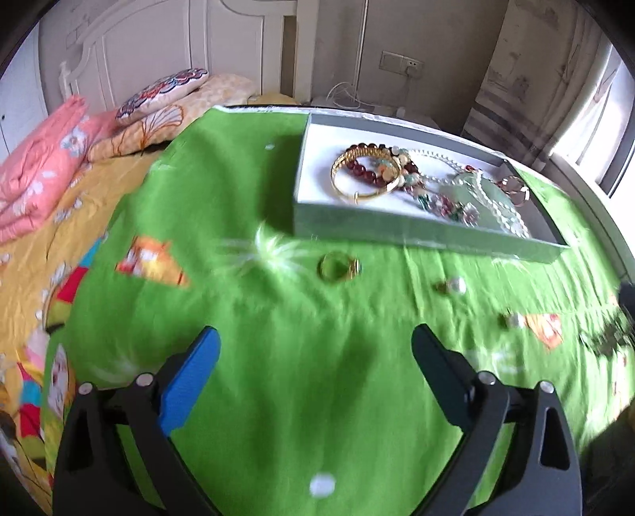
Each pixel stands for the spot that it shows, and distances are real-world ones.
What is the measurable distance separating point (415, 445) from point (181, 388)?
0.114 m

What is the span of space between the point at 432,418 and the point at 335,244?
127 mm

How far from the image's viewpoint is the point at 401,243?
0.553 feet

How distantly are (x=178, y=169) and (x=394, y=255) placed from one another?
0.226 metres

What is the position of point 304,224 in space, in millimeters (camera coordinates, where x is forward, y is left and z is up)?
(158, 8, 24)

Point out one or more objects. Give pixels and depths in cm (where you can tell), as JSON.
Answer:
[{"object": "shallow grey box", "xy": [397, 228], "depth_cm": 15.7}, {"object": "gold bangle", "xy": [367, 175]}, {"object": "green stone", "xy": [339, 267], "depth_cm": 15.7}, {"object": "green cloth", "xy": [278, 377], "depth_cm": 11.3}]

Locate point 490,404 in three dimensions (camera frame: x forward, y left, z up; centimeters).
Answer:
(5.2, -5.4, -4.5)

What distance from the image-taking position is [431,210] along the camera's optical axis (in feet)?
0.639

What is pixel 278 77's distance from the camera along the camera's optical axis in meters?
0.772

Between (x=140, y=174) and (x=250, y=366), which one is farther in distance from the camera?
(x=140, y=174)

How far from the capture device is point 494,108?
0.520m

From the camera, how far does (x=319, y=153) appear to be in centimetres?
23.4

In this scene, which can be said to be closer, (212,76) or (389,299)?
(389,299)

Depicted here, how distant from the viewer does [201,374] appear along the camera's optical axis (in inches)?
3.41

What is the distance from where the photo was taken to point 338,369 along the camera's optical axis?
11.9cm

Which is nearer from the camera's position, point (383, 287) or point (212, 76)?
point (383, 287)

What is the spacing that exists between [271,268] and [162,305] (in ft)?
0.242

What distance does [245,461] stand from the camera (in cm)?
8.5
